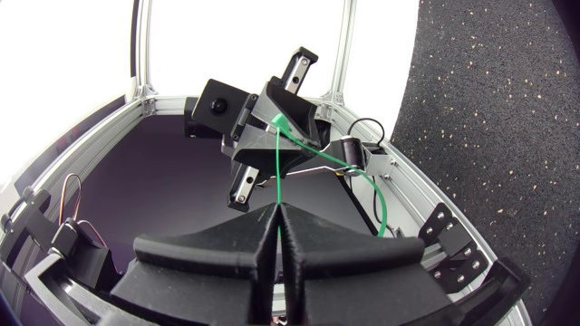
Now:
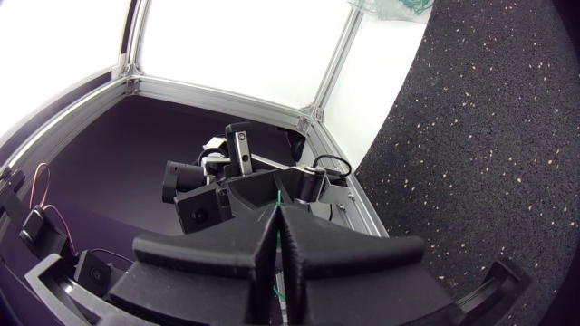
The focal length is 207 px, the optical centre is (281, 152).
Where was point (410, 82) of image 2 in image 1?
[420, 42]
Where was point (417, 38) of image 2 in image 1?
[414, 2]
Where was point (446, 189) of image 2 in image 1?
[481, 126]
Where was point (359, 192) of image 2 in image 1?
[400, 156]
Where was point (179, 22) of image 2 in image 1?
[184, 36]
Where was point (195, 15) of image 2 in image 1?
[198, 27]
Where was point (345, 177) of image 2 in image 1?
[382, 143]
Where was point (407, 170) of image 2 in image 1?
[440, 121]
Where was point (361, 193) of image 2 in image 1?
[402, 157]
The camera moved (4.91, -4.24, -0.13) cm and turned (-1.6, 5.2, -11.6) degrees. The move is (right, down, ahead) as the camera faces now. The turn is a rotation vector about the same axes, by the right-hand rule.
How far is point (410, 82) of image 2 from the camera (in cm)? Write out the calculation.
In image 1: (420, 42)
Lens distortion: too large to triangulate
Depth by eye ≈ 35.3 cm
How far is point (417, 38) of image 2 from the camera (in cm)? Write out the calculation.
In image 1: (414, 2)
Lens distortion: too large to triangulate
Depth by eye ≈ 34.0 cm
